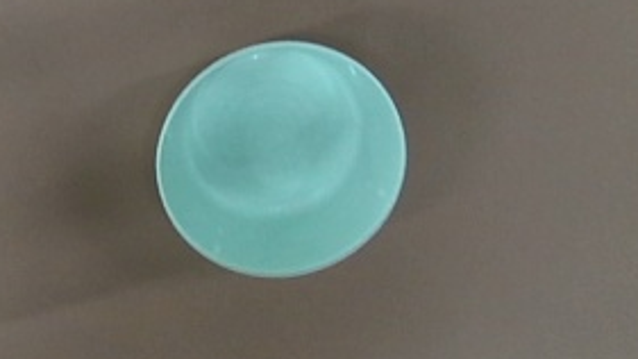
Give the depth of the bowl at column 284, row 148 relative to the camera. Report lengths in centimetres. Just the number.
46.5
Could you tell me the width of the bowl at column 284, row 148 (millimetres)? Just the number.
124
